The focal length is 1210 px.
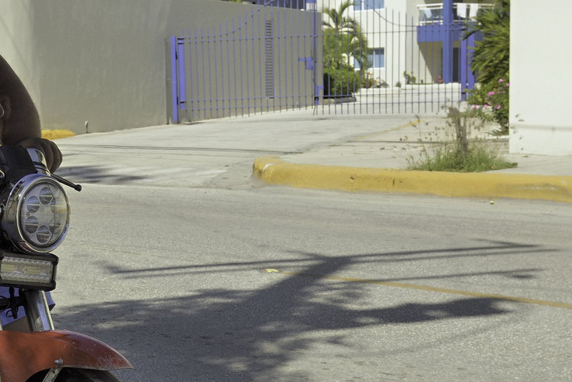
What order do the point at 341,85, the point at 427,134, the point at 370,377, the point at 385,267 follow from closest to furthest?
the point at 370,377, the point at 385,267, the point at 427,134, the point at 341,85

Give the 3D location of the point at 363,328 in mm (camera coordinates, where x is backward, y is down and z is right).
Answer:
(-6022, 678, 378)

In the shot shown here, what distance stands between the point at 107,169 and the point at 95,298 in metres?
8.88

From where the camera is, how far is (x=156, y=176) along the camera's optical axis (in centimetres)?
1440

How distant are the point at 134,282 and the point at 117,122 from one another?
19.1 m

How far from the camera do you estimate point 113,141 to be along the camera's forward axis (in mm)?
21361

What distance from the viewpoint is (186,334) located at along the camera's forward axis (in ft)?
19.3

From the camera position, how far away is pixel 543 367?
17.4 ft

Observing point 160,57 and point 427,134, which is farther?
point 160,57

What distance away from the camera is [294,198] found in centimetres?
1192

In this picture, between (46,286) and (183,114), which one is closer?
(46,286)

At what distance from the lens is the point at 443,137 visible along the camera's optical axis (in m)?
17.6

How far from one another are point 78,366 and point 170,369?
8.62 ft

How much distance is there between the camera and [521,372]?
522cm

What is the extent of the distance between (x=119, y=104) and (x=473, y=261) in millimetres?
18991

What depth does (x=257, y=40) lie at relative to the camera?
32337mm

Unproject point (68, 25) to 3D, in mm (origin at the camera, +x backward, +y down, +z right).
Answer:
(-24397, -3361, -4394)

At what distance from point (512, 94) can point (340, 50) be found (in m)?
22.7

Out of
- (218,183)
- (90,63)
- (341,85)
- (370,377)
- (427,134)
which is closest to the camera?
(370,377)

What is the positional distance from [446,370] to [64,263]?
11.2 feet

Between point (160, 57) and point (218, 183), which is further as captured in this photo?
point (160, 57)

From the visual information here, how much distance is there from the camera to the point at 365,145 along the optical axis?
55.5 feet

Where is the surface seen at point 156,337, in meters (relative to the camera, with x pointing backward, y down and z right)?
(-5.81, 0.71, -0.62)
